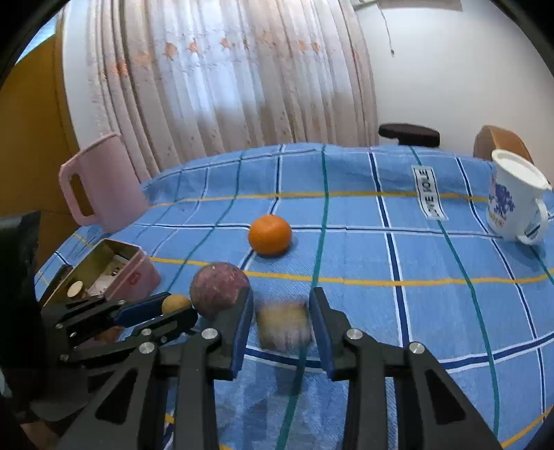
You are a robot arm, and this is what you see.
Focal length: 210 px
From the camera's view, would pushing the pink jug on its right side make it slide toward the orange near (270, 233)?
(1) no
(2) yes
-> 1
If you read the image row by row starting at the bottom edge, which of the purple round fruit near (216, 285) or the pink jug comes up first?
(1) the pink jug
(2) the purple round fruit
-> 2
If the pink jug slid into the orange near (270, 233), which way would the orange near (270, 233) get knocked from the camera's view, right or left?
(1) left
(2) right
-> 2
